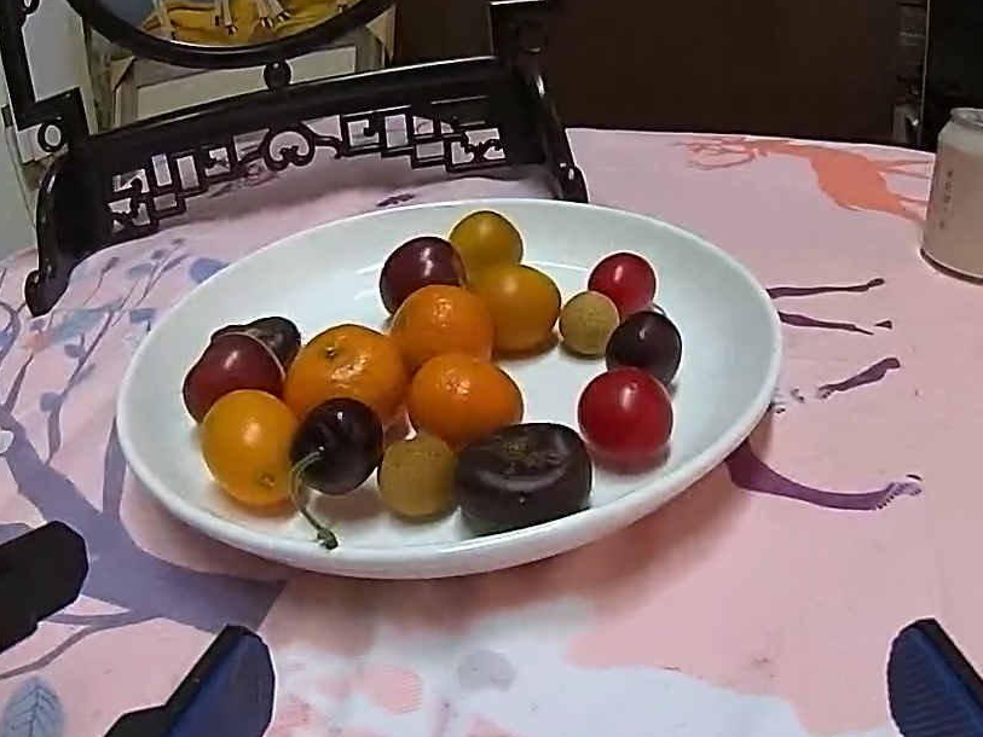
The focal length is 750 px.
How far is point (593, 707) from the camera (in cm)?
18.1
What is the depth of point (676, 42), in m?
1.05
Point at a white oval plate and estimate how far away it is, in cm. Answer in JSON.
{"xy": [317, 276], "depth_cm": 34.8}
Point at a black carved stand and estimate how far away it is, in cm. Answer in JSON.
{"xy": [478, 112], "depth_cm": 49.2}
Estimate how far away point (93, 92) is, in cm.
119.1
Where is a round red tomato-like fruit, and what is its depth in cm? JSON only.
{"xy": [626, 412], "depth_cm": 23.4}
